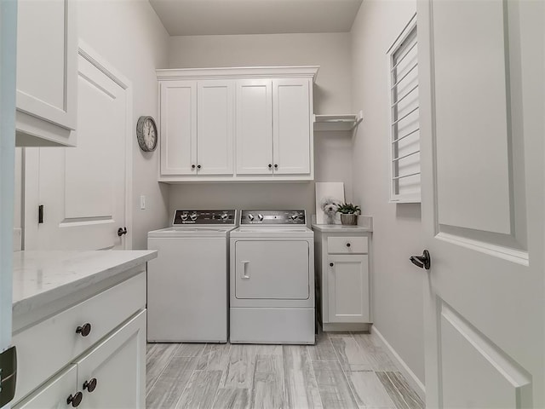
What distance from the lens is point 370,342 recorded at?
6.98ft

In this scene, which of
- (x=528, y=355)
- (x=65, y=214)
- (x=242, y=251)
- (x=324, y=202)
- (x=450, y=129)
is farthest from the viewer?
(x=324, y=202)

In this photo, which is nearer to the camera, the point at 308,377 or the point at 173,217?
the point at 308,377

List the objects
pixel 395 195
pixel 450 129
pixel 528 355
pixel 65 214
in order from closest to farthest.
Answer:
pixel 528 355 < pixel 450 129 < pixel 65 214 < pixel 395 195

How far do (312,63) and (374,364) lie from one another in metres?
2.78

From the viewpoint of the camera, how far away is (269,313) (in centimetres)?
213

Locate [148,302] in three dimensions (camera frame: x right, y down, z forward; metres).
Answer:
(-0.99, 0.78, 2.15)

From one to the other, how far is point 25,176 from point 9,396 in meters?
1.25

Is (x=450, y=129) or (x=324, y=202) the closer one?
(x=450, y=129)

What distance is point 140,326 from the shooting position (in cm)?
101

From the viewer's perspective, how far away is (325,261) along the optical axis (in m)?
2.27

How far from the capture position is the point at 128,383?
93 cm

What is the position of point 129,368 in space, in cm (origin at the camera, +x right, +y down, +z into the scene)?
(-50, 57, 93)

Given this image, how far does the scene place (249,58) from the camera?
2.87 meters

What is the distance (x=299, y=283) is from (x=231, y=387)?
84 cm

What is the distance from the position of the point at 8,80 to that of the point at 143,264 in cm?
84

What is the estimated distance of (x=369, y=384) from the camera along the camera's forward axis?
1601 millimetres

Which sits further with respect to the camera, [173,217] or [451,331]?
[173,217]

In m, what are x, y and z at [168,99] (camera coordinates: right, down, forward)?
(-1.00, -1.01, 2.59)

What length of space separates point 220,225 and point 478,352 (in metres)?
2.32

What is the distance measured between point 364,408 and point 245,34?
3.30 metres

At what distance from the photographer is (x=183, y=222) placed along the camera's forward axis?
275 cm

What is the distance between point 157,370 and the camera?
1770 millimetres
